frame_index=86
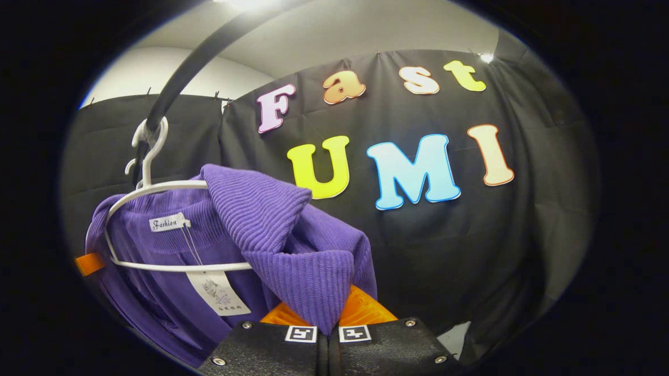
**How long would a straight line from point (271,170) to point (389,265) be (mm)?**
794

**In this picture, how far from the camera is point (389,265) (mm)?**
659

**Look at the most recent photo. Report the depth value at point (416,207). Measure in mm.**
654

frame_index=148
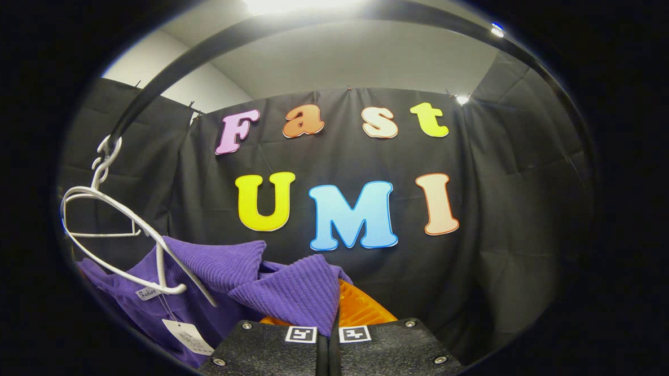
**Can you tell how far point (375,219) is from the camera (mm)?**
692

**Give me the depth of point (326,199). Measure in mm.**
747

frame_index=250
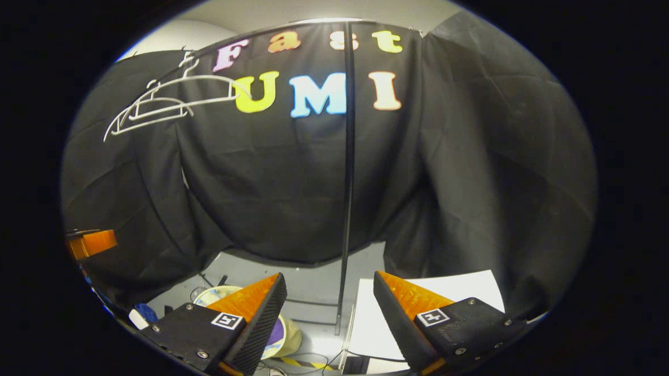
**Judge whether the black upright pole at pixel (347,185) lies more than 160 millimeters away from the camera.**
yes

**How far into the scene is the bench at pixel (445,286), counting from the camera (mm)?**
421

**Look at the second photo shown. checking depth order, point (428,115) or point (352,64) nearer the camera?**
point (428,115)

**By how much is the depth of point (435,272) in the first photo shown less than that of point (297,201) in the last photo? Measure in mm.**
502

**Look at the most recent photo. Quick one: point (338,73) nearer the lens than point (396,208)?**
yes

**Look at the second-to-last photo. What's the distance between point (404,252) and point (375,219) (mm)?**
192

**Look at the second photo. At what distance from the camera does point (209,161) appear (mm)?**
869

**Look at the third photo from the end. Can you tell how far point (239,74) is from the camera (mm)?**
1847

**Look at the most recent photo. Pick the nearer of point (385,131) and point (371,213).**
point (385,131)

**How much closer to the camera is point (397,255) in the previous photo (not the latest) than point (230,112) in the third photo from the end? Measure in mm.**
426

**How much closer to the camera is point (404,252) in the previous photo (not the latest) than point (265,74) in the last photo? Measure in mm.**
223

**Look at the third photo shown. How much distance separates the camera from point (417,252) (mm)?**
979

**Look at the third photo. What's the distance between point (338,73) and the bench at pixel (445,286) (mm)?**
1245

